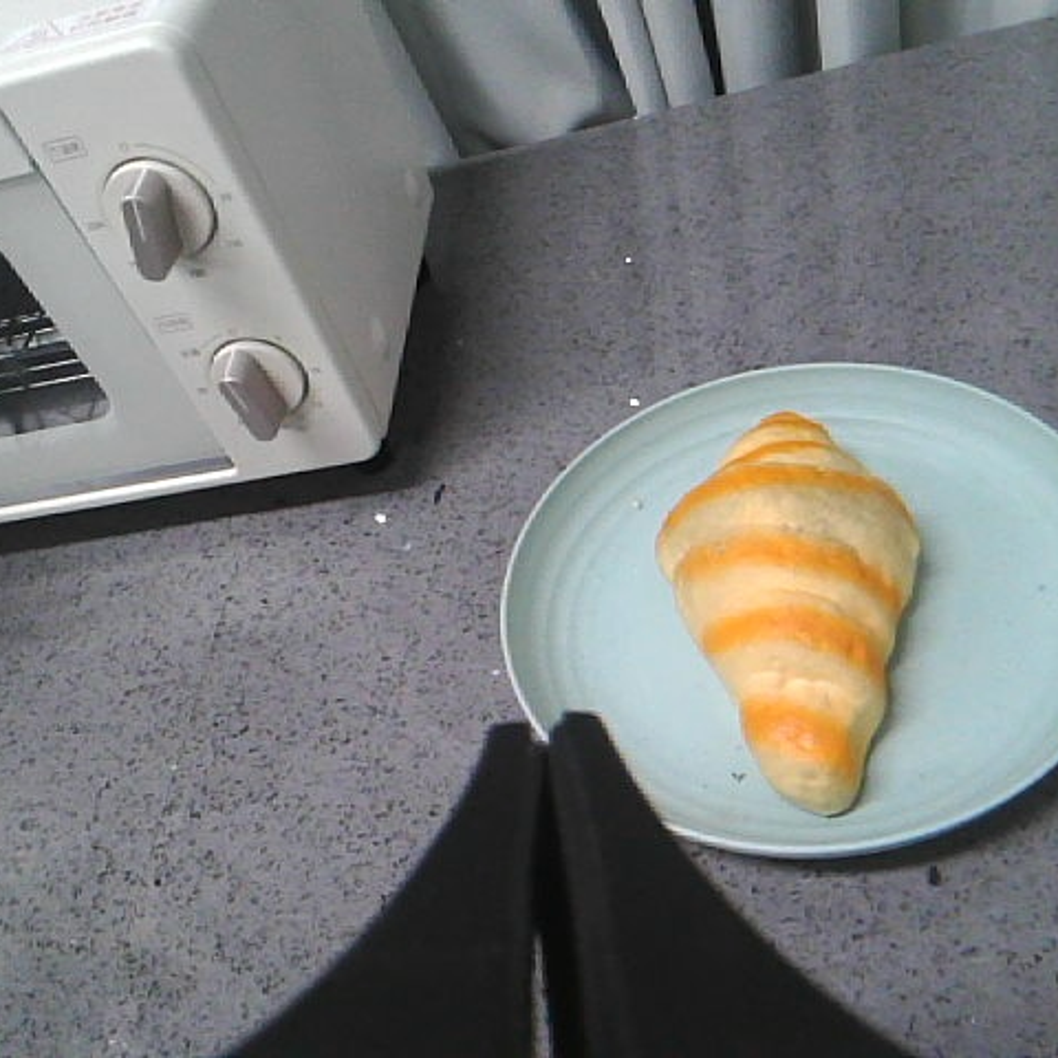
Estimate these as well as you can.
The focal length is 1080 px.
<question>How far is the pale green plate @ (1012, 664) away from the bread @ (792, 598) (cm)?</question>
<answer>Roughly 7.3 centimeters in a straight line.</answer>
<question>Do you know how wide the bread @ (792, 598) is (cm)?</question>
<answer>About 7.5 centimeters, judging by the image.</answer>
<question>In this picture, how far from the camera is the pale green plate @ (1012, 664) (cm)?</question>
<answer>Roughly 33.1 centimeters.</answer>
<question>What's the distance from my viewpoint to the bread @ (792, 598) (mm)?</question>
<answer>Close to 321 millimeters.</answer>
